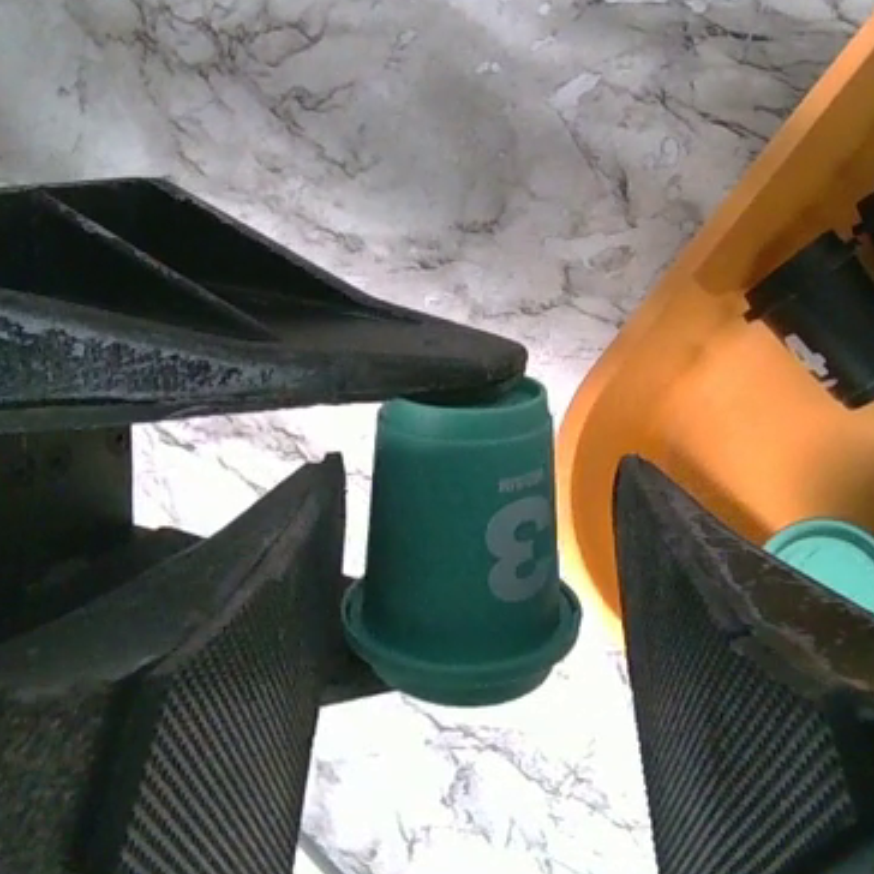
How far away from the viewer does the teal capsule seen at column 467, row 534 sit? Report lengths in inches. 5.1 inches
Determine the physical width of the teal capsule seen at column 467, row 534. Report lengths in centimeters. 2.8 centimeters
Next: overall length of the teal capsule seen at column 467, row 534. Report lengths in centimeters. 4.4 centimeters
